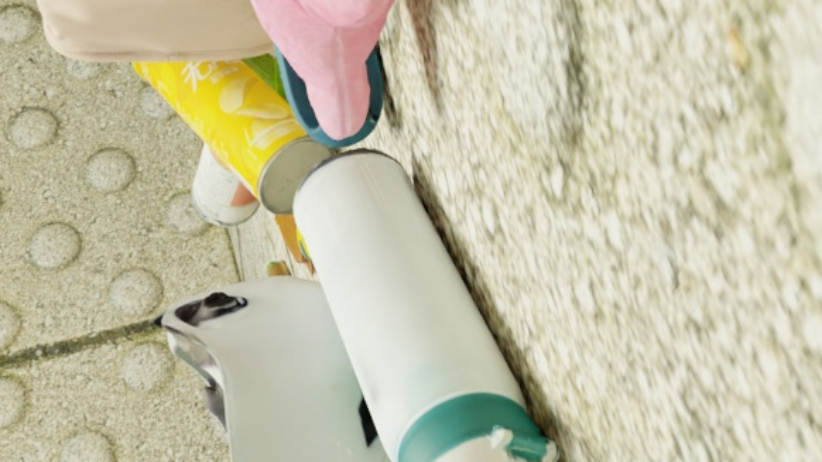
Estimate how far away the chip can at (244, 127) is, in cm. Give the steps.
Opposite edges: (150, 63), (290, 213)
Actual size parallel to the image plane: about 16.3 cm
Apparent size = sqrt((290 - 150)^2 + (213 - 63)^2) = 205 px
Focal length: about 1300 px
Depth = focal length * actual size / apparent size = 1300 * 16.3 / 205 = 103.4 cm
